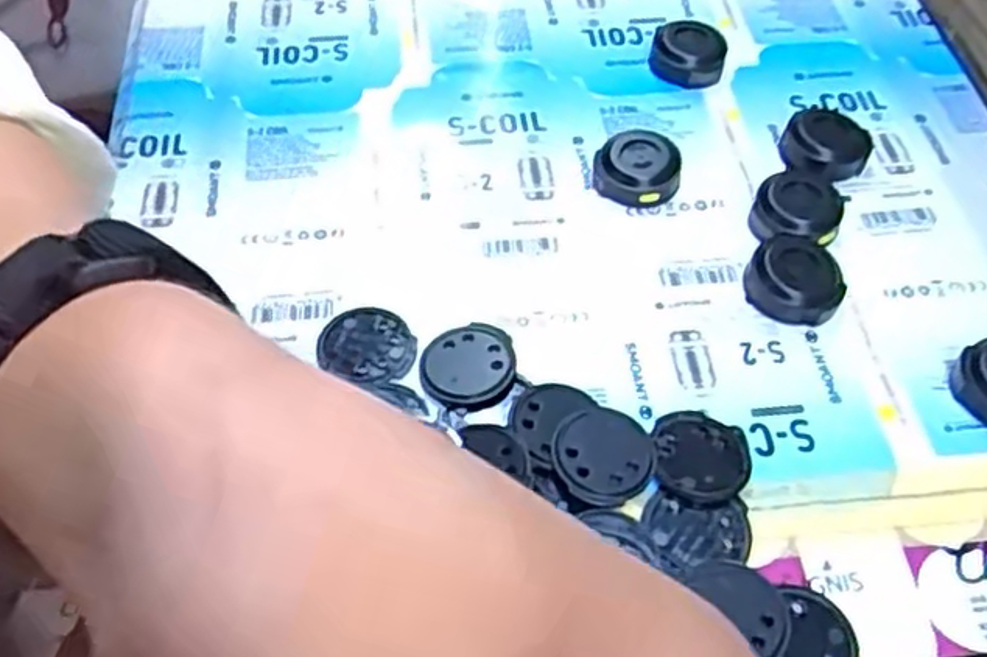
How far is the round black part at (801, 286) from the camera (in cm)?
31.9
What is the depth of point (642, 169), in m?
0.344
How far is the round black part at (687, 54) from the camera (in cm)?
38.6
